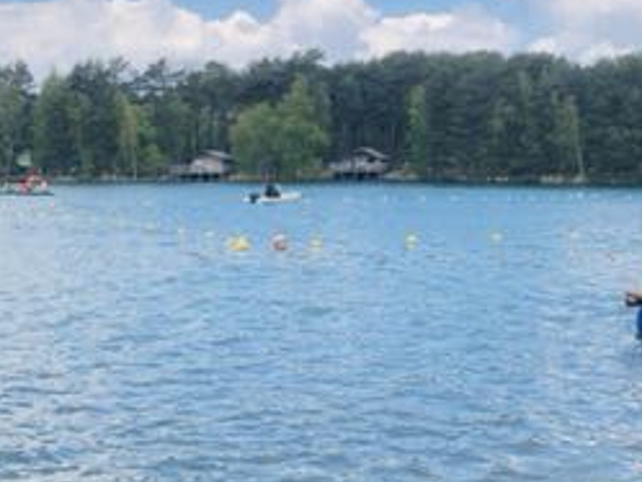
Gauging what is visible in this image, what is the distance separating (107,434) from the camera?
1771 cm

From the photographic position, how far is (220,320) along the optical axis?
31410 millimetres

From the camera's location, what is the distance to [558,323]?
32667 mm

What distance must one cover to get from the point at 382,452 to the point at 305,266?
31.1 m

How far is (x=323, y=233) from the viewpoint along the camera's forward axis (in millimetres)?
70336

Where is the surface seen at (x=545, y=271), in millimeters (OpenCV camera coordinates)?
(4980, 731, 48092)

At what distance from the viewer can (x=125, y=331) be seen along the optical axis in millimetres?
28951

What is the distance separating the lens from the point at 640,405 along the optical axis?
867 inches

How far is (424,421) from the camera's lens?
19782 millimetres

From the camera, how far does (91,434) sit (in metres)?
17.7

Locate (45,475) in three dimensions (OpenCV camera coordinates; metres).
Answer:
(-2.46, 2.11, 15.18)

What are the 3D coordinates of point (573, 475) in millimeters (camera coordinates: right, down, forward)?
(1967, 2084, 16955)

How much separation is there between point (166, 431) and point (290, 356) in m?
7.83

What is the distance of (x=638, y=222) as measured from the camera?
8730 cm
